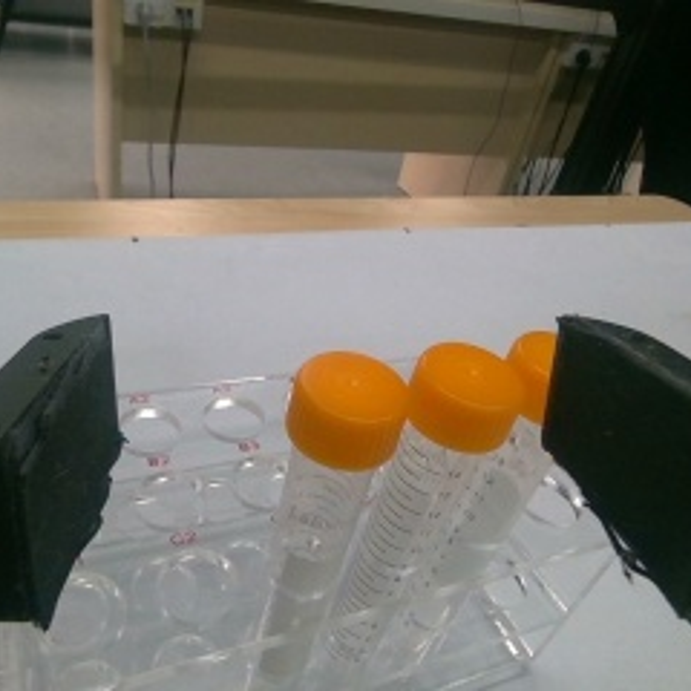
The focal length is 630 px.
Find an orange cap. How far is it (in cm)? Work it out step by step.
Location: (346, 413)
Opposite edges: (293, 397), (402, 424)
Span in the image = sqrt((402 - 293)**2 + (424 - 397)**2) = 112 px
Physical span ~ 1.9 cm
Depth = focal length * physical span / span in the image = 630 * 1.9 / 112 = 10.7 cm
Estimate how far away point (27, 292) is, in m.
0.334
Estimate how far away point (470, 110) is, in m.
1.670
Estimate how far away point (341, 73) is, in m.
1.536
